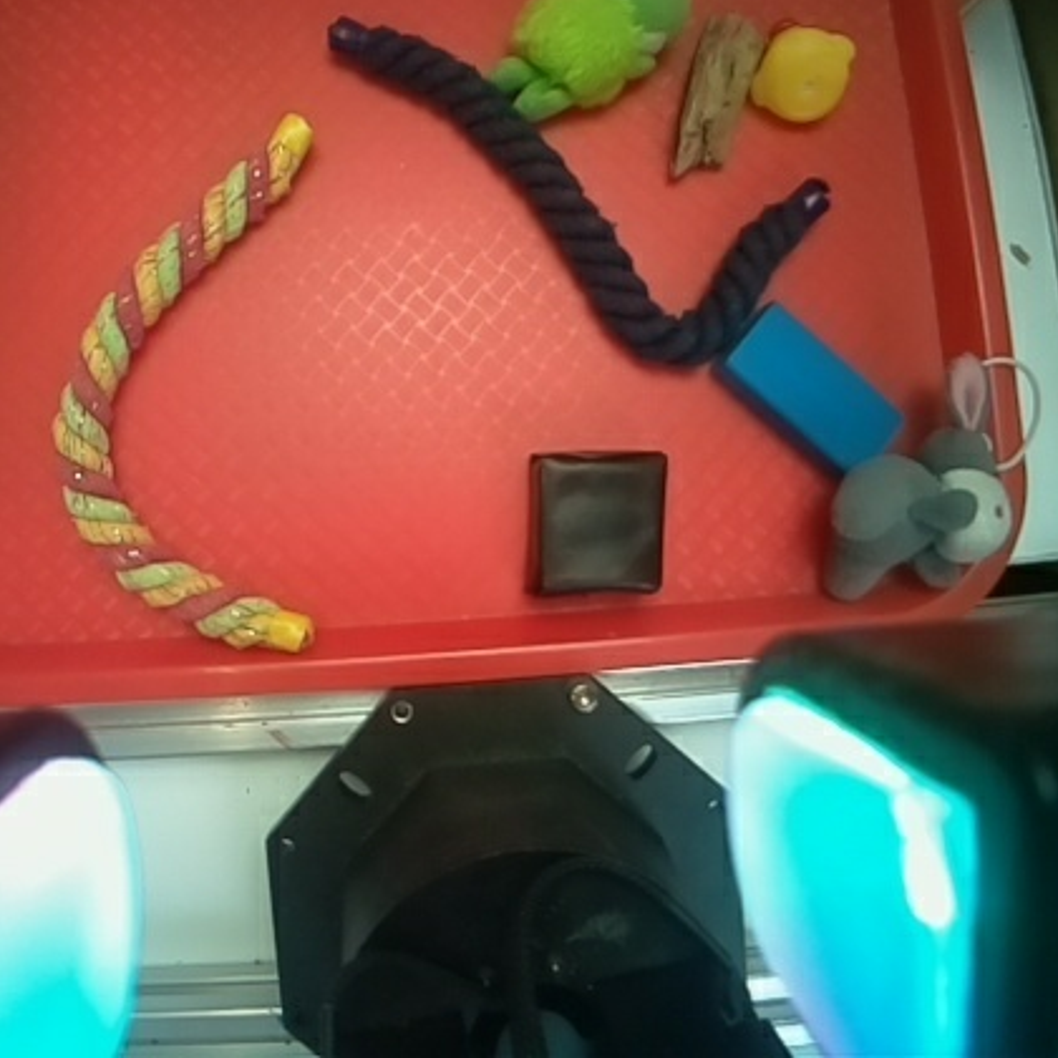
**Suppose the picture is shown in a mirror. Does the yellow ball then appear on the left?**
yes

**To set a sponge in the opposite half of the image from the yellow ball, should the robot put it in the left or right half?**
left

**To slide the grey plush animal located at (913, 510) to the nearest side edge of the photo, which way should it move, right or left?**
right

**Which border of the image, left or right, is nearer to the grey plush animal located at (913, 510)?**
right

